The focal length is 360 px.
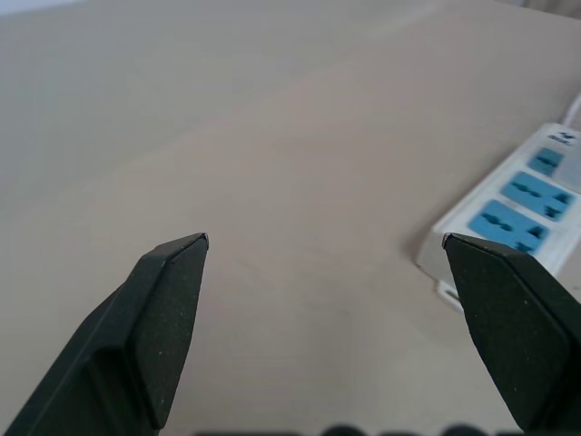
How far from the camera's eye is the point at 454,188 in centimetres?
26.5

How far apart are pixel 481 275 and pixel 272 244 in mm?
141

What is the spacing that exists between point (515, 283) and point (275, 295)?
130mm

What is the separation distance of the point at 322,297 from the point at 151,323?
13.5cm

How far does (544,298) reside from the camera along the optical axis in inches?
2.57

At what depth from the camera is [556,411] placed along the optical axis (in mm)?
62

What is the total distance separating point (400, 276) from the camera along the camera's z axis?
20.6 centimetres

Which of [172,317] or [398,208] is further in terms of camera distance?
[398,208]

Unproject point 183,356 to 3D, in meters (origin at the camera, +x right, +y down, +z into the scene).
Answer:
(-0.024, 0.031, 0.082)

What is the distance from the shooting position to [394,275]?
20.6 cm

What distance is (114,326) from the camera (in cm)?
6.0

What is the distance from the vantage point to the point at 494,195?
21.5cm

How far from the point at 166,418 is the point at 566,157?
28.2cm

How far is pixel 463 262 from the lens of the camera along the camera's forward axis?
0.093m

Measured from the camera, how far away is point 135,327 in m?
0.060

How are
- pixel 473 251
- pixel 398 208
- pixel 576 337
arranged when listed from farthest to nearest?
pixel 398 208 → pixel 473 251 → pixel 576 337

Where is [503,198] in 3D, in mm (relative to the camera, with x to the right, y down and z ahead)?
(128, -13, 213)

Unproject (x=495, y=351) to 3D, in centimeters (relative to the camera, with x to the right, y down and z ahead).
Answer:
(4.5, 2.9, 7.8)

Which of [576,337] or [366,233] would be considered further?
[366,233]

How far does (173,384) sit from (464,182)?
0.259 m

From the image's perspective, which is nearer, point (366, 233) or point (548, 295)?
point (548, 295)

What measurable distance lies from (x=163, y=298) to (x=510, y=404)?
0.074 meters

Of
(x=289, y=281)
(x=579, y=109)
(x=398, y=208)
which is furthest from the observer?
(x=579, y=109)
